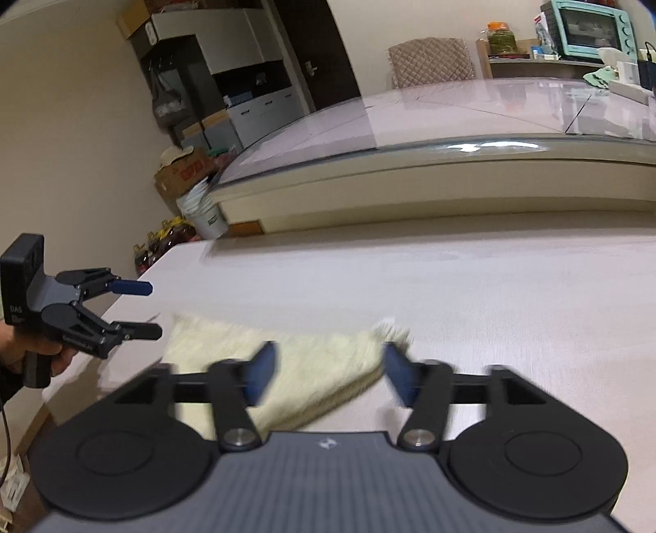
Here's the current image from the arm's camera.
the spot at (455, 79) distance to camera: 119.7 cm
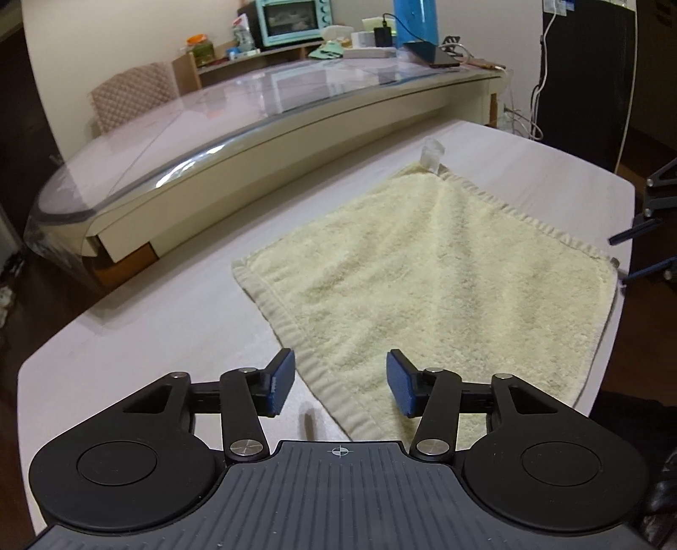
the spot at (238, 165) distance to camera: 32.2 cm
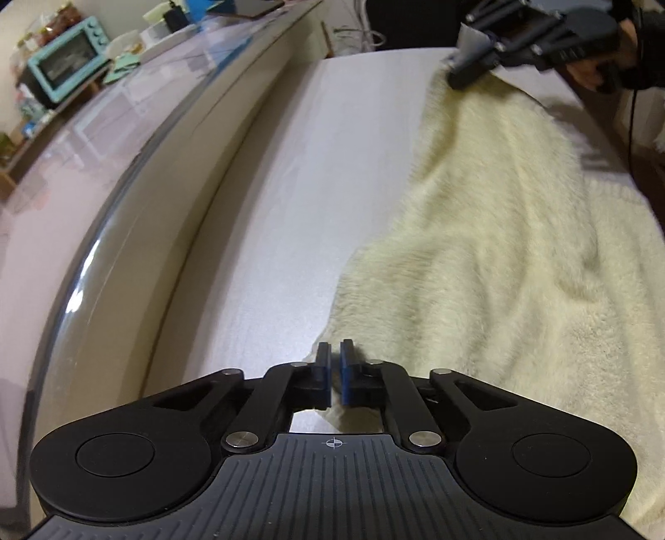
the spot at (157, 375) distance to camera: 18.2 cm
